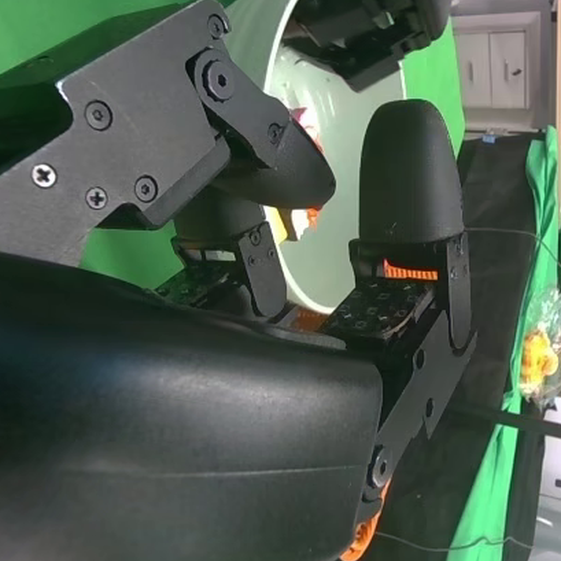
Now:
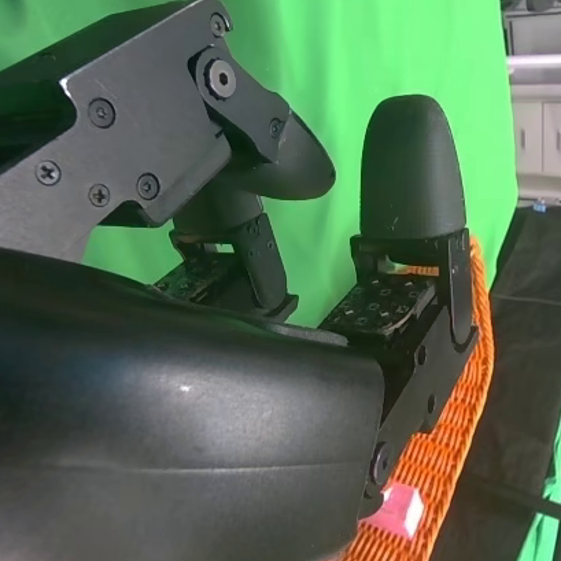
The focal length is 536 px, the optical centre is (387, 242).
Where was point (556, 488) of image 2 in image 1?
[513, 401]
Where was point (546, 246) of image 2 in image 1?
[496, 176]
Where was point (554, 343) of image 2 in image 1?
[507, 269]
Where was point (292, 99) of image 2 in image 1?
hidden
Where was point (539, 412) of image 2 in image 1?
[496, 334]
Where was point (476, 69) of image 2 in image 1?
out of view
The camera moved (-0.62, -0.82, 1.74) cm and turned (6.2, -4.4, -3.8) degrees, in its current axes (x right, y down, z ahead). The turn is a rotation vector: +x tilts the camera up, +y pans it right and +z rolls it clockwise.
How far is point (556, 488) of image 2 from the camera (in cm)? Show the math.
In image 1: (513, 401)
Lens distortion: small
Corrected for the turn = (513, 401) rotated by (-6.2, 4.4, 3.8) degrees = (550, 481)
Disparity in y = 481 − 488 = -7 px, too small to triangulate
Depth by eye ≈ 98.9 cm
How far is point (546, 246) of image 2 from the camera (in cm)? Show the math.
In image 1: (496, 176)
Lens distortion: small
Corrected for the turn = (496, 176) rotated by (-6.2, 4.4, 3.8) degrees = (541, 242)
Disparity in x = 541 − 546 = -5 px, too small to triangulate
Depth by eye ≈ 133.7 cm
